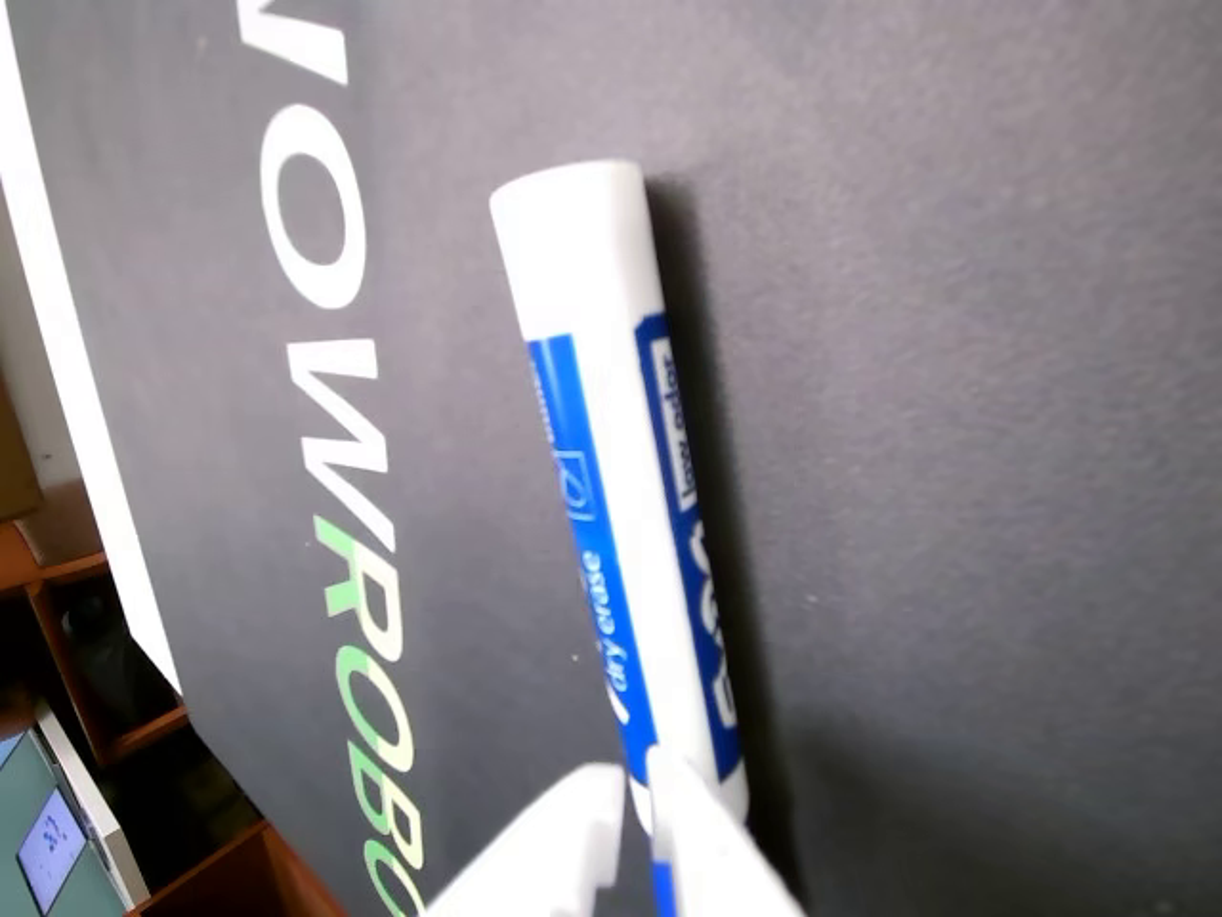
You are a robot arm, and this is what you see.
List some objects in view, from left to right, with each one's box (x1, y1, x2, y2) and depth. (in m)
- wooden shelf: [25, 581, 109, 764], 1.367 m
- wooden shelf: [103, 705, 189, 764], 1.408 m
- blue white dry-erase marker: [491, 160, 748, 829], 0.076 m

